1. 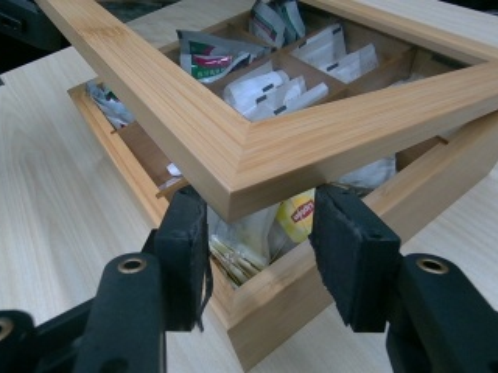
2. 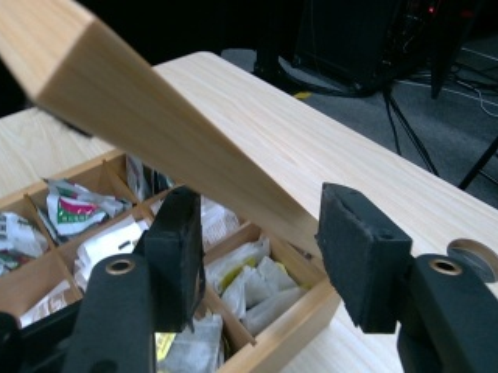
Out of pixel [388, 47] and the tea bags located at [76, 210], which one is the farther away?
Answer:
pixel [388, 47]
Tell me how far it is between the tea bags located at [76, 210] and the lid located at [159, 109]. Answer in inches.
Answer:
10.0
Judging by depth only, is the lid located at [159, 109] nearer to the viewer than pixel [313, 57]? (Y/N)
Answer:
Y
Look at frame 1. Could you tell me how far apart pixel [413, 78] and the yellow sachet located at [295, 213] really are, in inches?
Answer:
6.2
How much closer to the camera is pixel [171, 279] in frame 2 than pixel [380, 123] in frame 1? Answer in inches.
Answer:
1.3
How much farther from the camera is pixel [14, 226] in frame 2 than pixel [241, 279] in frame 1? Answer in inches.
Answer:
3.7
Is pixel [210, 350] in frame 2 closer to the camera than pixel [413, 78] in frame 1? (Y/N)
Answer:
Y
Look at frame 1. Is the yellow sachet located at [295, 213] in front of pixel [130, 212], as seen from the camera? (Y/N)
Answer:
Y
